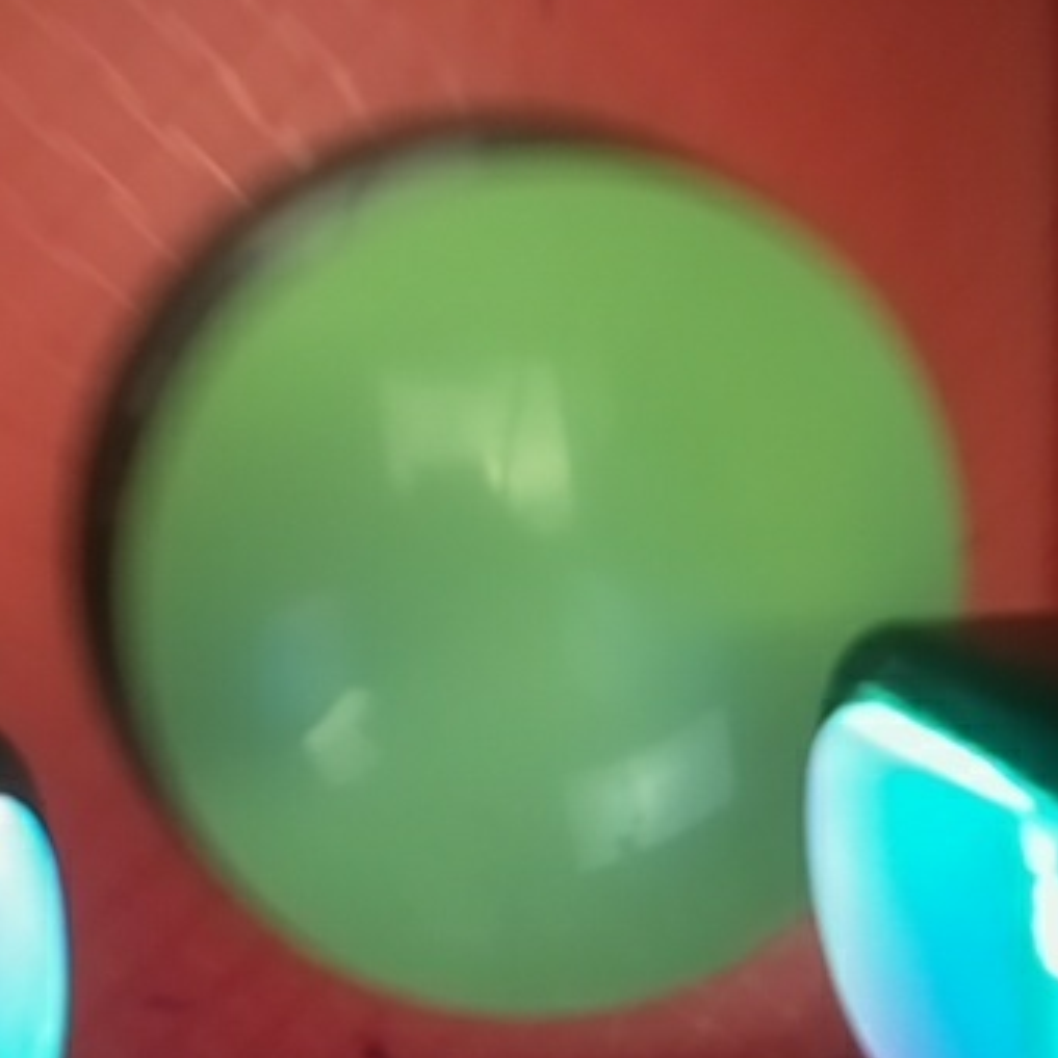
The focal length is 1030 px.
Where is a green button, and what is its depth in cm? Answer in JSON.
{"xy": [529, 591], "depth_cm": 7.9}
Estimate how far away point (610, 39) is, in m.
0.111
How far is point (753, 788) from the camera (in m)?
0.084
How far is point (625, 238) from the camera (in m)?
0.080
